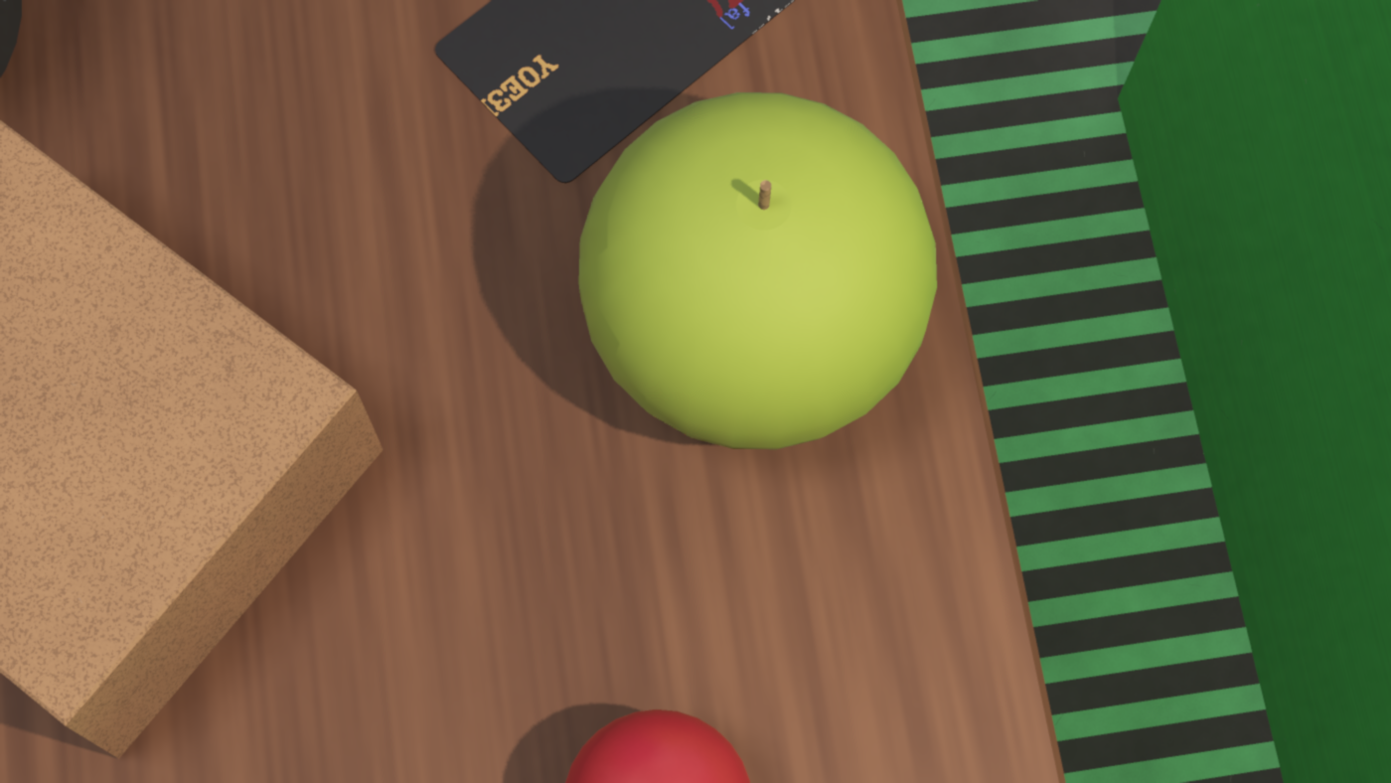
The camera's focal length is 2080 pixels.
**What distance separates the point at (222,511) from the camera?**
0.463 meters

**Depth to the point at (1355,329), please.**
1.024 meters

**Determine whether the point at (307,241) is located at a distance greater than 0.4 meters from the camera. Yes or no?**
yes

**Guess how far the point at (355,395) is from the lens.**
0.475 meters

**Between the point at (142,237) and the point at (790,27), which is nearer the lens?**
the point at (142,237)

**Let me know the depth of the point at (615,645).**
0.502 meters

**how far between the point at (307,241) and the point at (142,237)**
0.059 meters

